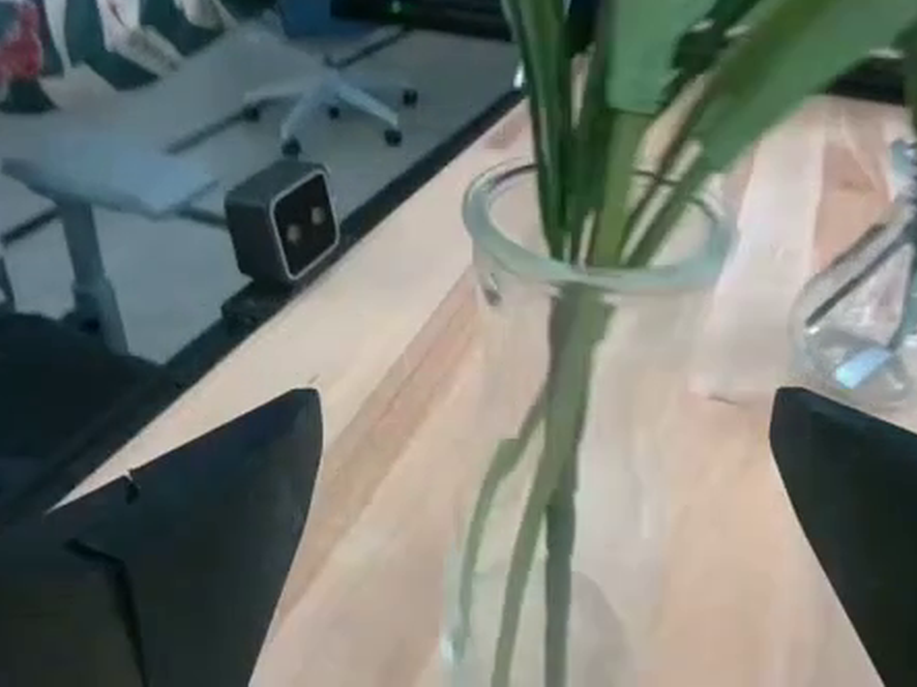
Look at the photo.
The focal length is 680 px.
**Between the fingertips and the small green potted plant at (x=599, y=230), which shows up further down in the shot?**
the fingertips

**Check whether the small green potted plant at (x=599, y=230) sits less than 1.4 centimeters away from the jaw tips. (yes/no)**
no

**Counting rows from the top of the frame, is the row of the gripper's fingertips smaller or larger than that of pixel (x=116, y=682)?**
smaller

